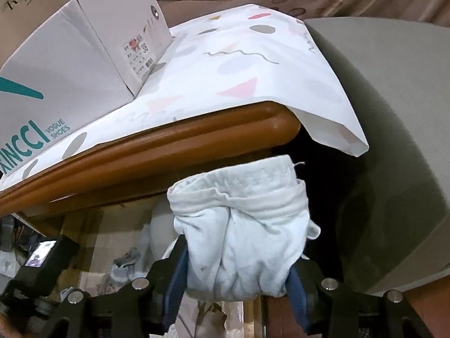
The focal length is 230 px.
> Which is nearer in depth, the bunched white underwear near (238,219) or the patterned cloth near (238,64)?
The bunched white underwear.
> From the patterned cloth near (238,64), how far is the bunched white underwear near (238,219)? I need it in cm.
About 11.9 centimeters.
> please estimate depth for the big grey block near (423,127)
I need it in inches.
About 4.4 inches.
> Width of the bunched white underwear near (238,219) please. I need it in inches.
About 2.2 inches.
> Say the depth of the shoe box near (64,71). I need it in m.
About 0.139 meters.
